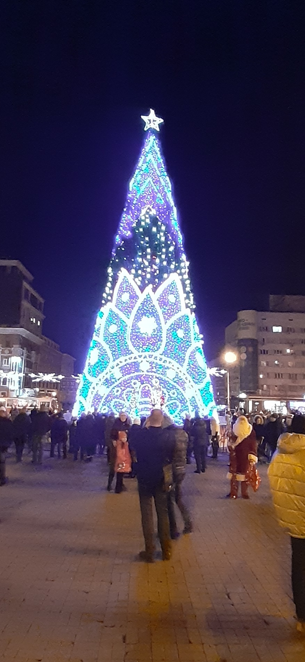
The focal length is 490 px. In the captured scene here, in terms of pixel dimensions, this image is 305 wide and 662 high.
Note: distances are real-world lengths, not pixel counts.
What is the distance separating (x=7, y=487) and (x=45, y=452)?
936cm

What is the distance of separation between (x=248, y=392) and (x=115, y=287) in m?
58.3

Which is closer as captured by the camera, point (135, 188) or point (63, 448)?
point (63, 448)

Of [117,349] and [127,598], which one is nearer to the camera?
[127,598]

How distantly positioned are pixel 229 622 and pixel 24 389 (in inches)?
2590

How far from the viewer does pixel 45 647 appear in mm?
3668

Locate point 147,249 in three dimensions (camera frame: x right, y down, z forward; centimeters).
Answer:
(-19, -344, 2108)

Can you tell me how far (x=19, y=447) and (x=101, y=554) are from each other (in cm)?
996

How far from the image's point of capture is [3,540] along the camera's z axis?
20.9 feet

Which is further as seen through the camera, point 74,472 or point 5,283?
point 5,283

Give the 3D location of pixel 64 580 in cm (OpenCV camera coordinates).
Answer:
(-92, 260, 506)

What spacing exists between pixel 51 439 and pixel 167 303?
7202 millimetres

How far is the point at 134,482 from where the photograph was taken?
38.9 feet

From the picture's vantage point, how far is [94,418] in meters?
15.8

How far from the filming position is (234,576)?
5.25 metres

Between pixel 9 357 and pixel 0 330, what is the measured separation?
4.71 metres

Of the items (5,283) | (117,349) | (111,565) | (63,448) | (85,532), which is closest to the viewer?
(111,565)

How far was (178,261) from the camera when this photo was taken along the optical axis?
69.7ft

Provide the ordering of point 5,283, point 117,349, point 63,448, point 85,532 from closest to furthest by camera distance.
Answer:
point 85,532 → point 63,448 → point 117,349 → point 5,283

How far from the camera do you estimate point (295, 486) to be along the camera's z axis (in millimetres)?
4148

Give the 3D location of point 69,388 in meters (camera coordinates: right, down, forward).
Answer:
(-12.54, 8.75, 74.32)

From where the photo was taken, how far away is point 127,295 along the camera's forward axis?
2016cm
